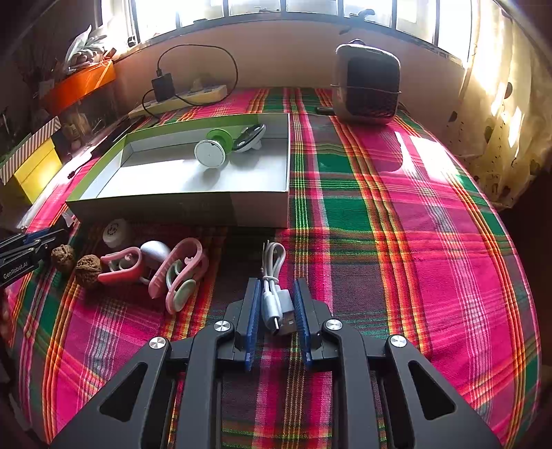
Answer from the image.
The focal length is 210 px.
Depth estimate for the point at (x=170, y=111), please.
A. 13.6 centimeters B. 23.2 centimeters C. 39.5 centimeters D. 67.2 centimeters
C
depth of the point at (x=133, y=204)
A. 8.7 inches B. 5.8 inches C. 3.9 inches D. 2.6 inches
B
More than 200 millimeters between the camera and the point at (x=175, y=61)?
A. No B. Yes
B
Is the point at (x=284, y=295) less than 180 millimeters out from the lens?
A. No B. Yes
B
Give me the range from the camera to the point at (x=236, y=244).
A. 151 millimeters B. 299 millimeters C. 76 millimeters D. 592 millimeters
A
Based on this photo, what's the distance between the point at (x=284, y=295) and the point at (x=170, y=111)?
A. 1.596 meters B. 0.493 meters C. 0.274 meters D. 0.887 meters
B
